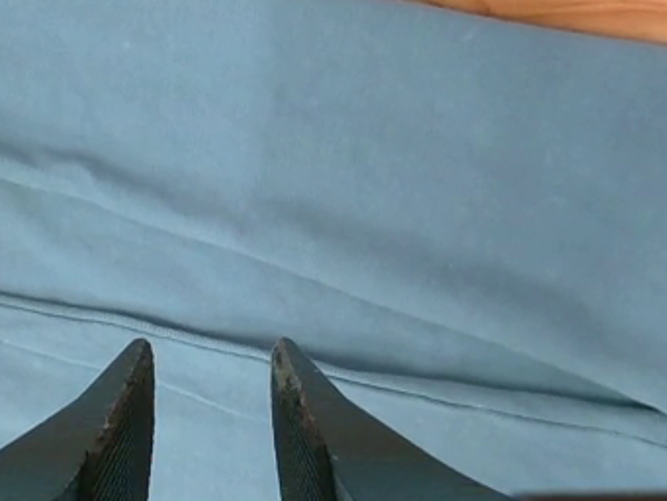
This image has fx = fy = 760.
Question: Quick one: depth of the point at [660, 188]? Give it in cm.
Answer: It's roughly 24.0 centimetres from the lens.

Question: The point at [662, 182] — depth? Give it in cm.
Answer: That's 23.9 centimetres.

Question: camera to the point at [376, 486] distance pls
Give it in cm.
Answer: It's about 7.9 centimetres away.

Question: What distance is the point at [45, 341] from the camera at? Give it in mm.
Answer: Its depth is about 303 millimetres.

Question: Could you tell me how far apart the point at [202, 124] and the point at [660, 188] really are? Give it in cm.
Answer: 14.9 centimetres or so.

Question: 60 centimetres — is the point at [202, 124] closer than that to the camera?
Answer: yes

